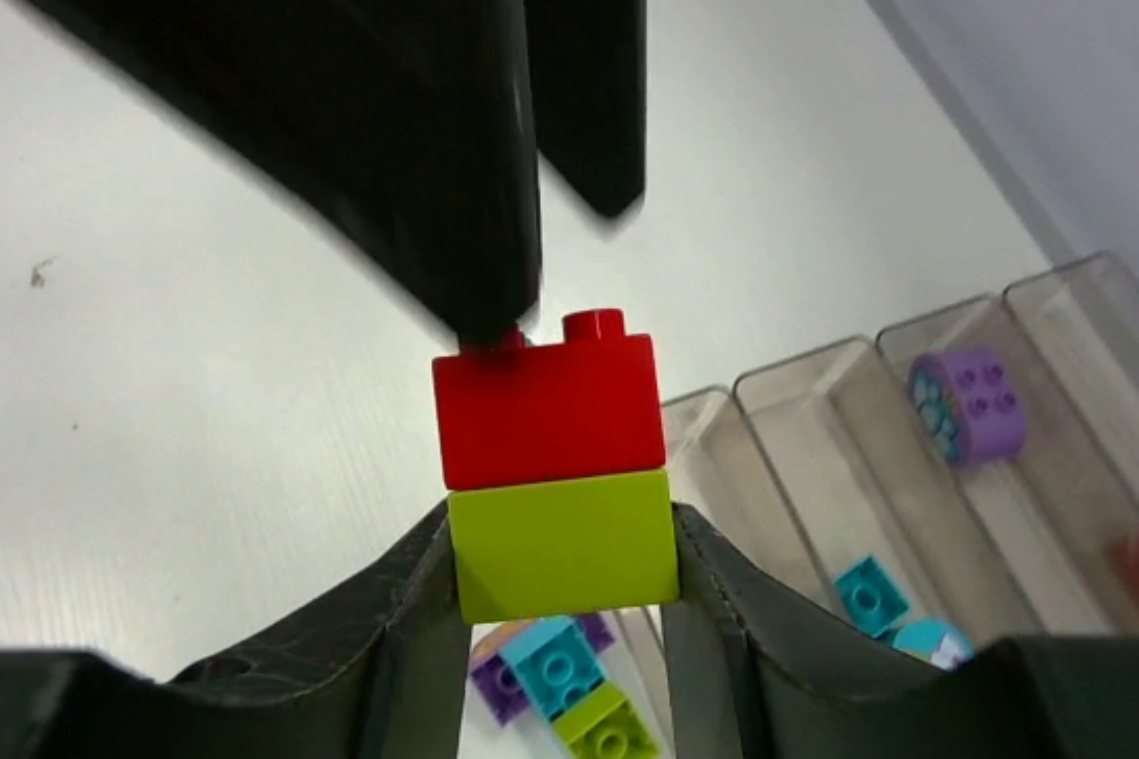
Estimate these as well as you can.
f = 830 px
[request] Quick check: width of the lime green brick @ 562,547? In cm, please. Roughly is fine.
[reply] 2 cm
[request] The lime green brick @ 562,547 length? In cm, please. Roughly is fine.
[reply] 3 cm
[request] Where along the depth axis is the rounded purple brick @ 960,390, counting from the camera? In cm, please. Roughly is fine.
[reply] 41 cm
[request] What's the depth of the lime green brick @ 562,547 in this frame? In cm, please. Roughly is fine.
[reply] 12 cm
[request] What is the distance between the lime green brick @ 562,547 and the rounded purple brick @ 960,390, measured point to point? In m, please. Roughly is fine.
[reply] 0.36 m
